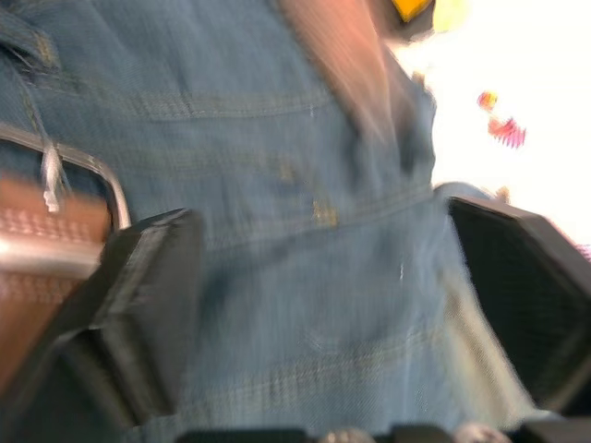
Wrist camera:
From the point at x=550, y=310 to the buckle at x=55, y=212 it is 12.4 cm.
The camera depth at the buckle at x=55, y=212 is 10.5 cm.
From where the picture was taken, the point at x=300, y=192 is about 21.2 cm away.
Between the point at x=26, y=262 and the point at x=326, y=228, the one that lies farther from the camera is the point at x=326, y=228.
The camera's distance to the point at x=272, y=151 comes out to 21.3 cm.
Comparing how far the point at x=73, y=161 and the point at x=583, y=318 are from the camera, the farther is the point at x=73, y=161.
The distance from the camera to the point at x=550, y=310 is 6.5 cm.
